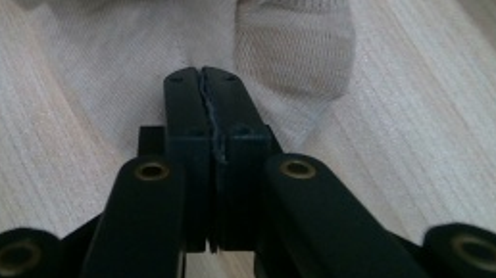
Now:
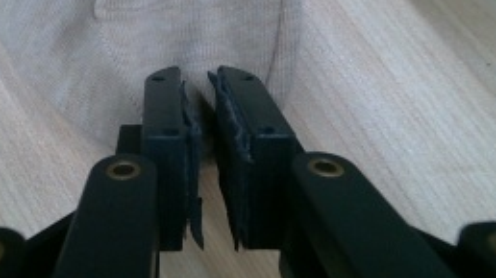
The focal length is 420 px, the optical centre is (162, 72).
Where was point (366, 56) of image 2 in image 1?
[438, 102]
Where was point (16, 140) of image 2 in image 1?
[59, 165]
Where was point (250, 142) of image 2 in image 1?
on the gripper
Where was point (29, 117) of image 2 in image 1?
[74, 141]
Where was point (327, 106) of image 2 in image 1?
[393, 153]
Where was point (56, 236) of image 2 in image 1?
on the gripper
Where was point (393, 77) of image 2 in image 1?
[466, 127]
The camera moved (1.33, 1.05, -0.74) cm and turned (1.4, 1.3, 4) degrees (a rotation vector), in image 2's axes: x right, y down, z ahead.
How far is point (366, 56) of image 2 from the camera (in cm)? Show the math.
Match in image 1: (438, 102)
Lens distortion: small
Corrected for the turn = (438, 102) rotated by (-1.4, -1.3, -4) degrees = (427, 93)
Shift in x = 427 - 366 = 61 px
Pixels from centre = 427 - 162 = 265 px
Depth = (focal length * move right - pixels from centre * move ahead) / shift = (420 * 1.33 - 265 * (-0.74)) / 61 = (558.6 - (-196.1)) / 61 = 754.7 / 61 = 12.4 cm
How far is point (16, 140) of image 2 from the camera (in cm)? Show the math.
Match in image 1: (59, 165)
Lens distortion: small
Corrected for the turn = (59, 165) rotated by (-1.4, -1.3, -4) degrees = (55, 184)
Shift in y = 184 - 140 = 44 px
Pixels from centre = 184 - 72 = 112 px
Depth = (focal length * move down - pixels from centre * move ahead) / shift = (420 * 1.05 - 112 * (-0.74)) / 44 = (441 - (-82.88)) / 44 = 523.88 / 44 = 11.9 cm
